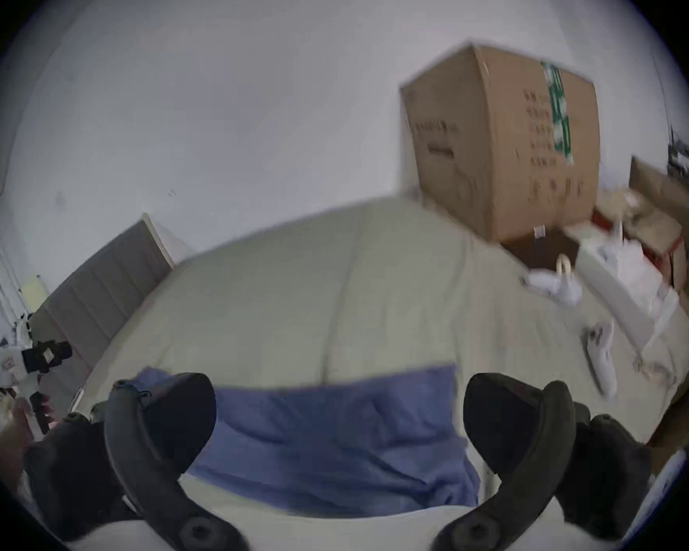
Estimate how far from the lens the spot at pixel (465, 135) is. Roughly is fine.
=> The spot at pixel (465, 135) sits about 46 cm away.
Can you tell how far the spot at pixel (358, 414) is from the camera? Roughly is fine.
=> 27 cm, roughly.
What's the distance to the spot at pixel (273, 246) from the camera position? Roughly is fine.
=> It's 86 cm away.
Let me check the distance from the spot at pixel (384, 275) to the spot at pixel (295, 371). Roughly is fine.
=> My estimate is 29 cm.
